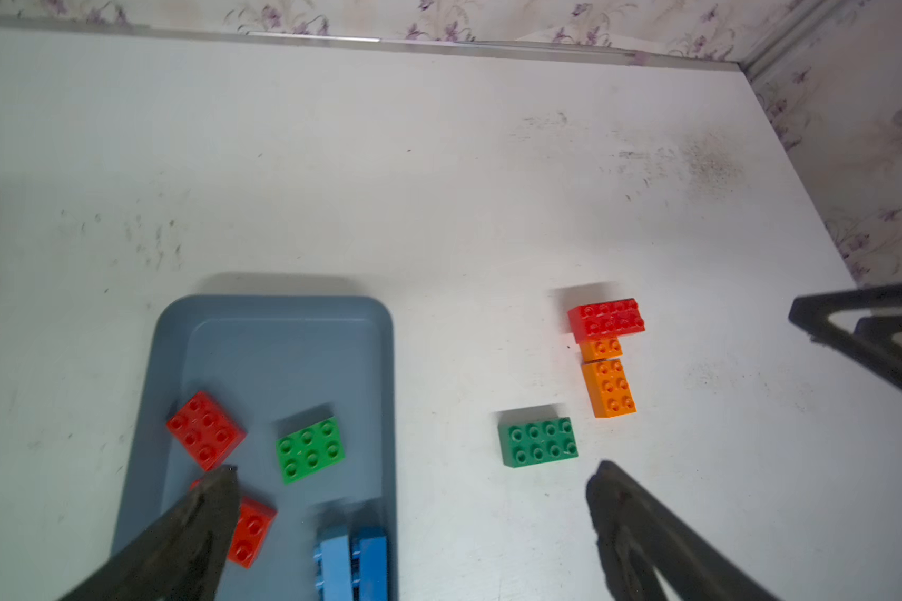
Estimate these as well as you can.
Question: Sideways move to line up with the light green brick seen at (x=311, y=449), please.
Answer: 83 millimetres to the left.

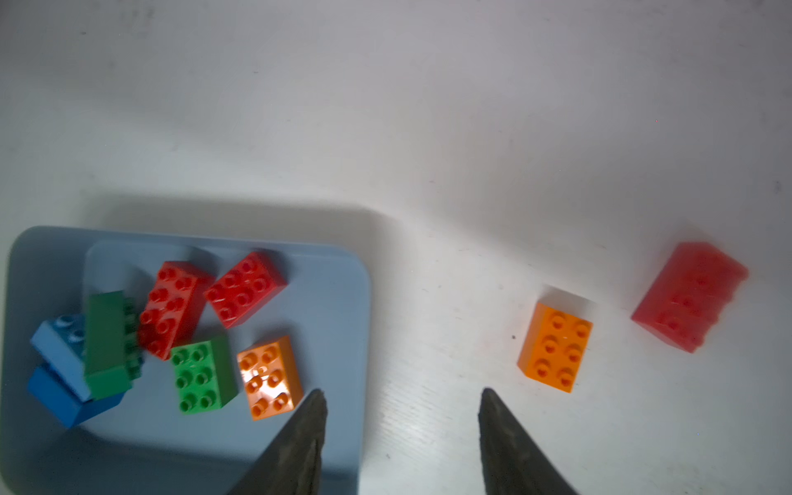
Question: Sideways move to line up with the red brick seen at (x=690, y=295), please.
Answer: 192 millimetres to the right.

